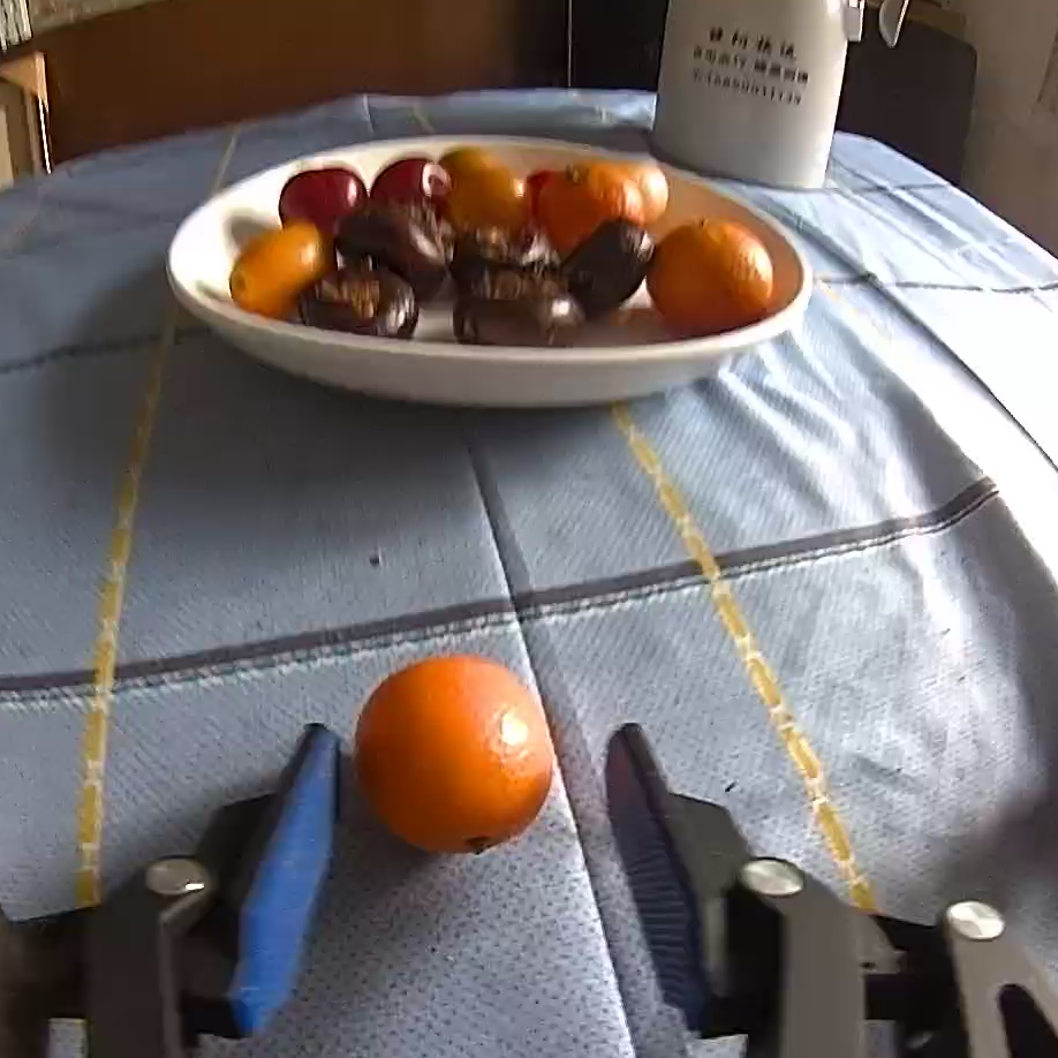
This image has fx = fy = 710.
For a two-finger grasp, how wide is the orange at 452,748? Tell me briefly.
Answer: Close to 3.4 cm.
Which has more distance from the camera: the white thermos jug or the white plate? Tell me briefly.
Answer: The white thermos jug is the more distant one.
How far does the orange at 452,748 lie from the point of view of this shot? Tell me briefly.
Answer: Its depth is about 11.5 cm.
